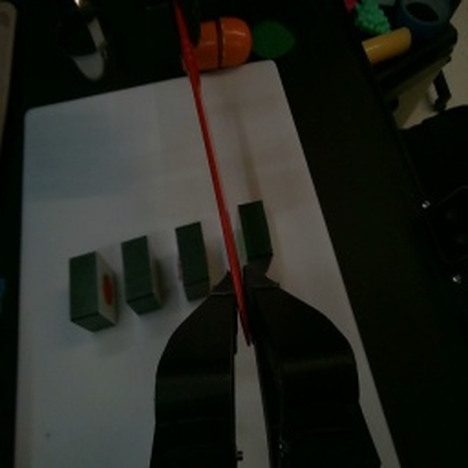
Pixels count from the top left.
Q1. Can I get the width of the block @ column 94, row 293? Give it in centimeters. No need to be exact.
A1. Around 3 centimeters.

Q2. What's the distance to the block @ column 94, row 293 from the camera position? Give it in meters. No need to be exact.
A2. Around 0.17 meters.

